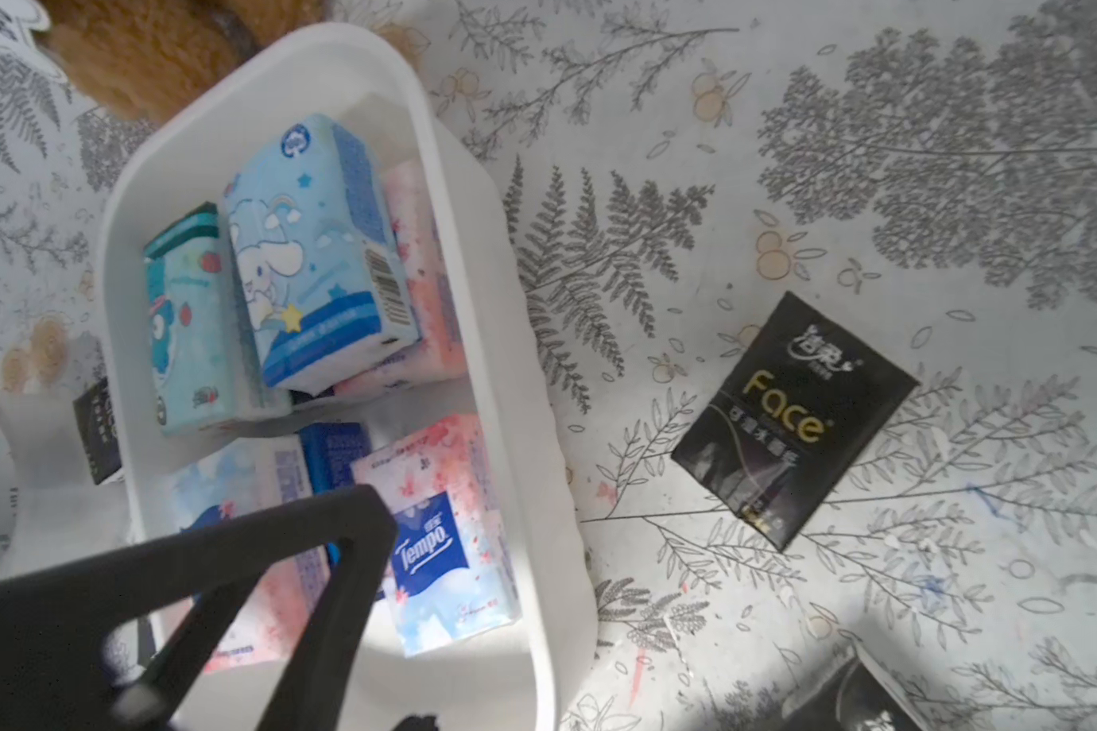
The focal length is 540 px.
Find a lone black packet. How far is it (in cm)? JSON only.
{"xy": [794, 419], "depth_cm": 16.3}
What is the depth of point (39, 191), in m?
0.332
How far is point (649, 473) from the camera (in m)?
0.203
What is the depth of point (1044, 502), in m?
0.161
